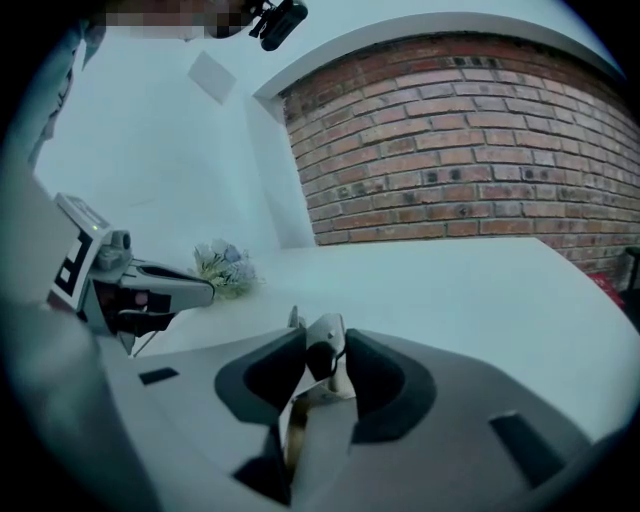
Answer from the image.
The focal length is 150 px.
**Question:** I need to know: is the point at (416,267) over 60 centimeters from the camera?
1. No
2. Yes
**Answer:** 1

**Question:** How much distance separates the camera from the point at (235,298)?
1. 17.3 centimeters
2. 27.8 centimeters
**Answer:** 2

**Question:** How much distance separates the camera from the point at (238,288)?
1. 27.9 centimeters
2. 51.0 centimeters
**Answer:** 1

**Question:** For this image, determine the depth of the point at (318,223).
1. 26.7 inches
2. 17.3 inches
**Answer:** 1

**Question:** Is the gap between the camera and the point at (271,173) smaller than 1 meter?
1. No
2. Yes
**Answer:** 2

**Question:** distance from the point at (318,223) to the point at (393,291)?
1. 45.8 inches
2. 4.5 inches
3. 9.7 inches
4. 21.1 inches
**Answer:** 4

